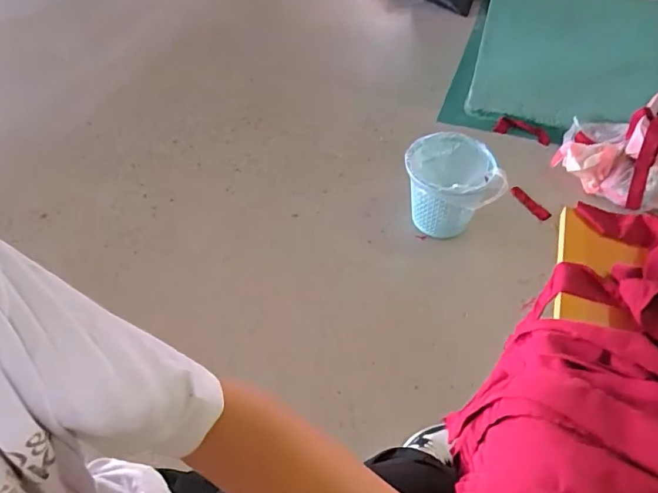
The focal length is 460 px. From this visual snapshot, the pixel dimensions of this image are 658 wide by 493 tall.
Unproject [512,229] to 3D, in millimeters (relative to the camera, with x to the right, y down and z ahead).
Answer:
(544, -50, 1367)

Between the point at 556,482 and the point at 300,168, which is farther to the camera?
the point at 300,168

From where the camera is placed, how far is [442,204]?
134.8 centimetres

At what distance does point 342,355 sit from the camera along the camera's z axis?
1.322 m

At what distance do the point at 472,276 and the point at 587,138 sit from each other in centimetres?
75.4

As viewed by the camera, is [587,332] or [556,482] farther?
[587,332]

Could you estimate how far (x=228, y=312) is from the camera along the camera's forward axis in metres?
1.409

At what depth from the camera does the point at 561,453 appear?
0.391m

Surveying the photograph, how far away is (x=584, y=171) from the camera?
1.520 metres

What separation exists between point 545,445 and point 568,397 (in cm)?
5.0

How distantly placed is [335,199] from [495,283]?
64.2 cm

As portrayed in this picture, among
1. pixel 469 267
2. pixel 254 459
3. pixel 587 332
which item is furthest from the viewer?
pixel 469 267

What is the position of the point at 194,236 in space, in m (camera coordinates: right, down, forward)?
(-0.452, -0.034, 1.542)

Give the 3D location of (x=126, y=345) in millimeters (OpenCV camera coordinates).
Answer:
(-131, 64, 297)

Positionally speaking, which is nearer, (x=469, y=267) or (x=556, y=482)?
(x=556, y=482)

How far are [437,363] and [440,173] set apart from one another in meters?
0.586

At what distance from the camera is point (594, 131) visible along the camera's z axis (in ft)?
5.373

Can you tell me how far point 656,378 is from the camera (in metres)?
0.411

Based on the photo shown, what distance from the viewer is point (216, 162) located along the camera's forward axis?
167.8 centimetres

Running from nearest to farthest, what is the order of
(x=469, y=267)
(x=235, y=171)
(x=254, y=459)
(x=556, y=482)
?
(x=254, y=459), (x=556, y=482), (x=469, y=267), (x=235, y=171)

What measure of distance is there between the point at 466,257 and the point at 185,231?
919mm

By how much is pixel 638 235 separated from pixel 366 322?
866mm

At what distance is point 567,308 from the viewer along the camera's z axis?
0.518m
